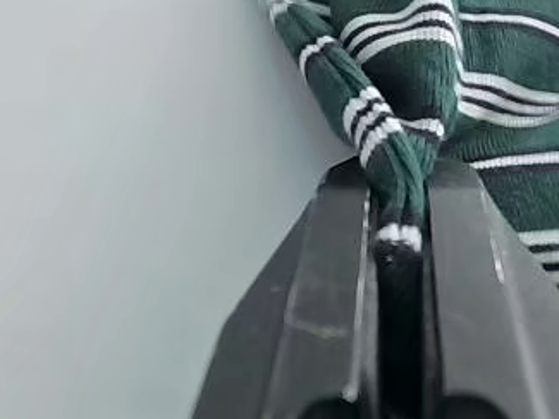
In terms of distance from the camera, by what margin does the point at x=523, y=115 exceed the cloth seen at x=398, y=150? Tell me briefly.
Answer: 0.023 meters behind.
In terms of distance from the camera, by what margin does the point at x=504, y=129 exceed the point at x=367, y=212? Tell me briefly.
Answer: 0.028 meters behind.
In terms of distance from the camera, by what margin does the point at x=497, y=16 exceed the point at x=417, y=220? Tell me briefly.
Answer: 0.038 meters behind.
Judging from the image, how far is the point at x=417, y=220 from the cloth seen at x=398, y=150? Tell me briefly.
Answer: My estimate is 0.012 meters.
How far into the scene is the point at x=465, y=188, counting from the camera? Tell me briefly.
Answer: Estimated at 0.070 meters.
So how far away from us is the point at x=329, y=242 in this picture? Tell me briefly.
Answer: I'd estimate 0.067 meters.
